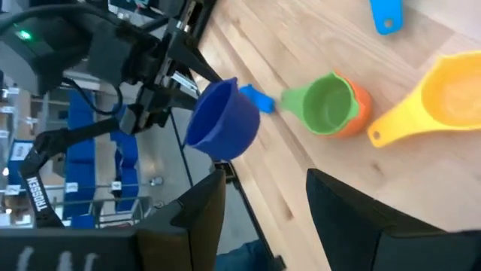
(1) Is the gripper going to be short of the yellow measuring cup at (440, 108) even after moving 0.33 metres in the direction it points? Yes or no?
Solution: no
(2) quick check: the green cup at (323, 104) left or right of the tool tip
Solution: right
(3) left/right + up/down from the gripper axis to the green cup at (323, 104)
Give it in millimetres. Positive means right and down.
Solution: 111, 25
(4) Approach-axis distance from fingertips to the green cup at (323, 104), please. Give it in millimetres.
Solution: 258
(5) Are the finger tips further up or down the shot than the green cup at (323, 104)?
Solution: down
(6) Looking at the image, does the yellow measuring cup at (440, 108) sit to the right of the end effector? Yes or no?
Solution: yes
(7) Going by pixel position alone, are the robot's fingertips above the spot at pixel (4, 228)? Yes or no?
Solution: yes
